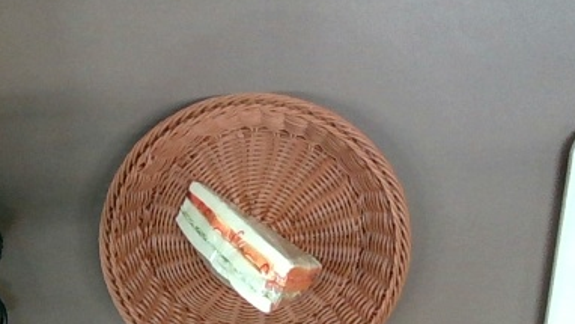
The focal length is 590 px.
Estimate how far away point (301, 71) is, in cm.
56.8
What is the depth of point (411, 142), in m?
0.578
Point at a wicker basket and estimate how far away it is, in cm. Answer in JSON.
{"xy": [280, 155], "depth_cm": 57.5}
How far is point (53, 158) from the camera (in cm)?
59.8
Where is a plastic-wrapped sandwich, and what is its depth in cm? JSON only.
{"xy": [247, 253], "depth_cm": 50.7}
